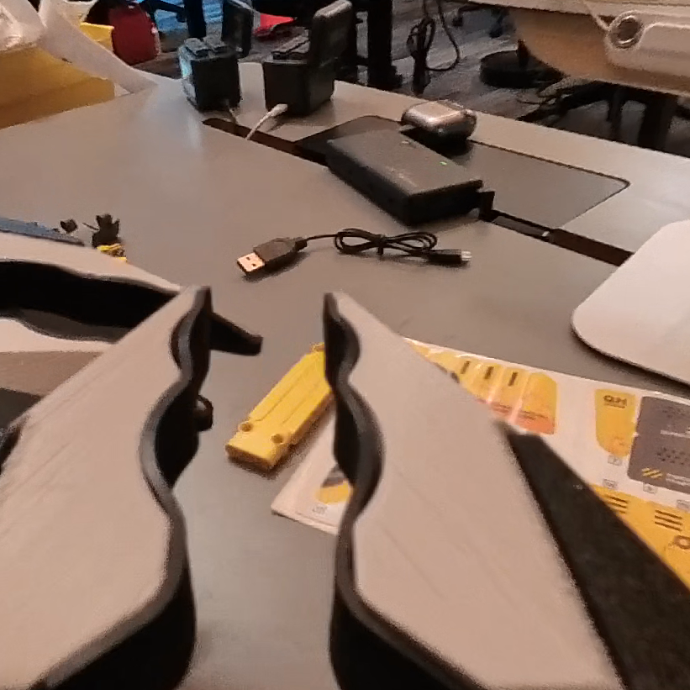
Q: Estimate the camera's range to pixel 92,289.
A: 18.4 cm.
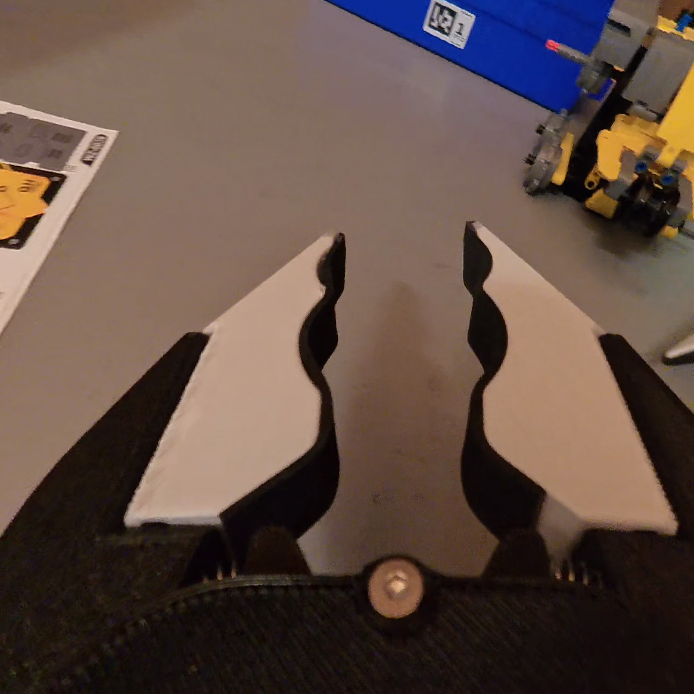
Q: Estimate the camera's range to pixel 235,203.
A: 25.8 cm.
